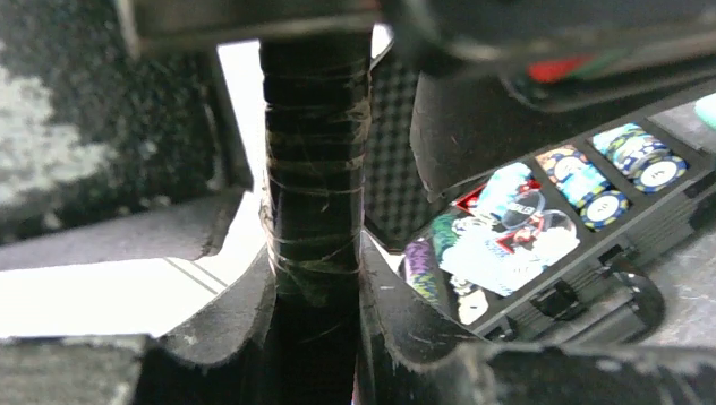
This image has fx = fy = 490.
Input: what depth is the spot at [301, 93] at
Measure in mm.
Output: approximately 81 mm
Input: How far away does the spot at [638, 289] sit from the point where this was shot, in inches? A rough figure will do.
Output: approximately 16 in
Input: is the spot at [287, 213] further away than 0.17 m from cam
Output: no
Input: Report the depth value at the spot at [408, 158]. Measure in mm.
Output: approximately 635 mm
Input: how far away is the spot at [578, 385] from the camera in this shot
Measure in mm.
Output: approximately 34 mm
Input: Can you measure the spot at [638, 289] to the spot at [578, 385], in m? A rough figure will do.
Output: approximately 0.42 m
